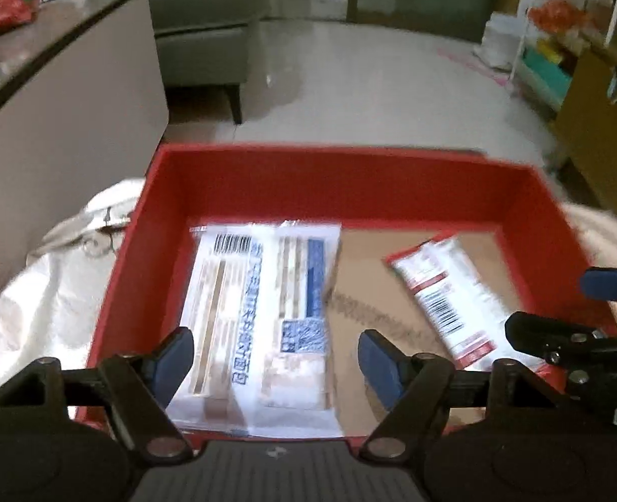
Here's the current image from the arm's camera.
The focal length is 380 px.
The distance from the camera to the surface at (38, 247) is 253 millimeters.
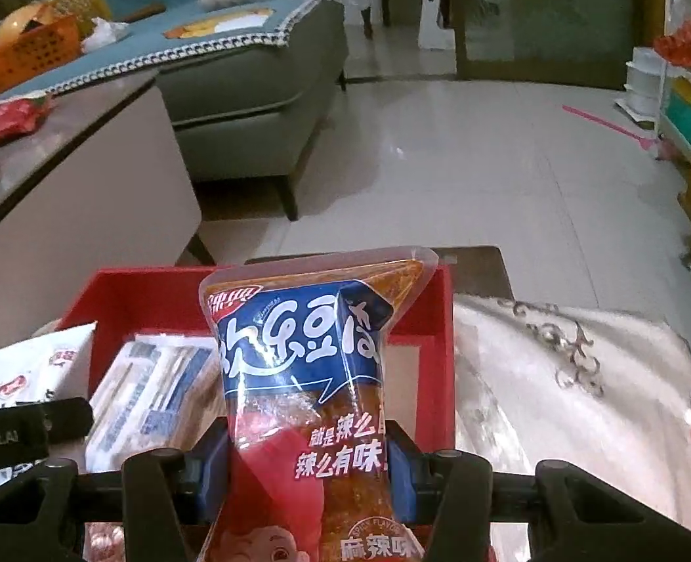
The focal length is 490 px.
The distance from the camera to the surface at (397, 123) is 1394 millimeters.
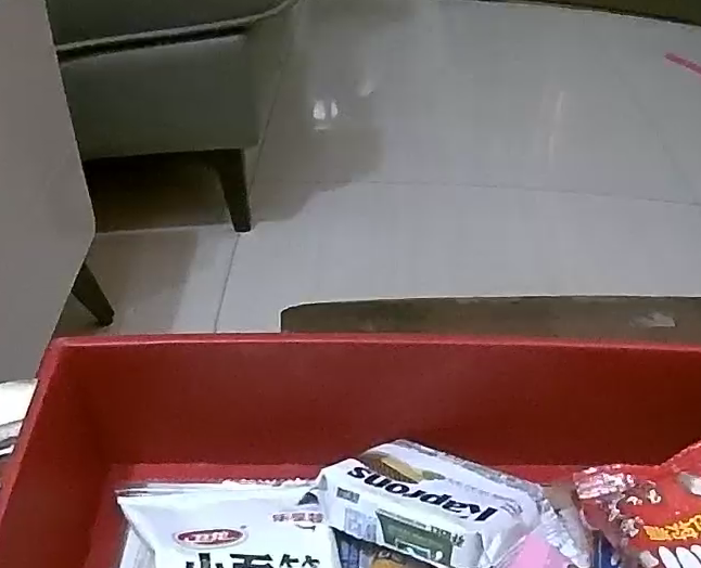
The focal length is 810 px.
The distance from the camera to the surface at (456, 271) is 895 millimeters.
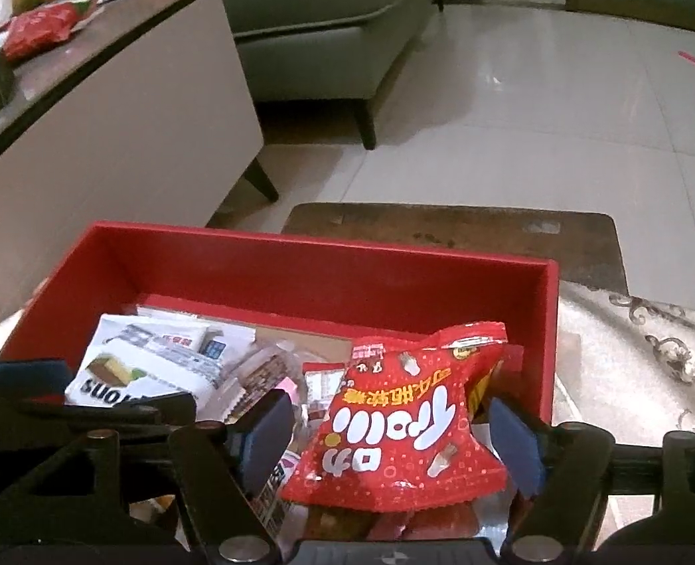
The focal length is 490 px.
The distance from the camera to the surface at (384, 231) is 391 millimeters.
